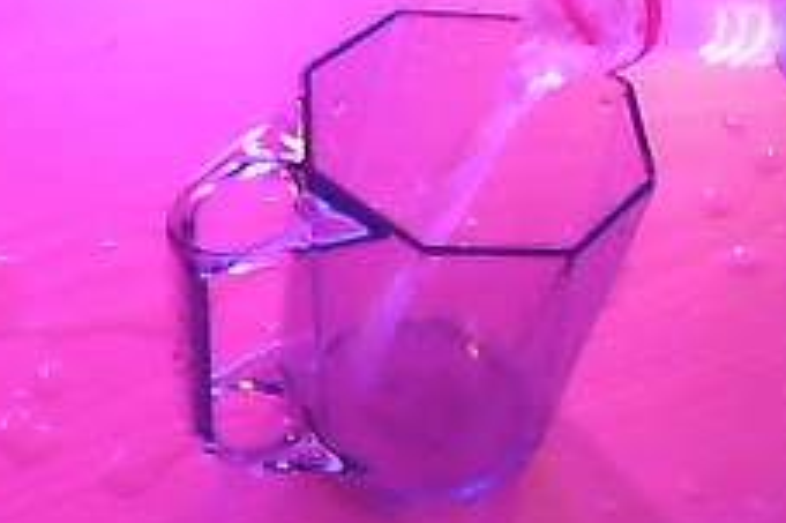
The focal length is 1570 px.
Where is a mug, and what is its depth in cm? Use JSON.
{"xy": [403, 251], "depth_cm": 31.8}
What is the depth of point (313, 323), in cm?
35.0
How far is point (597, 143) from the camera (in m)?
0.36
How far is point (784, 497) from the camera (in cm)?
41.3
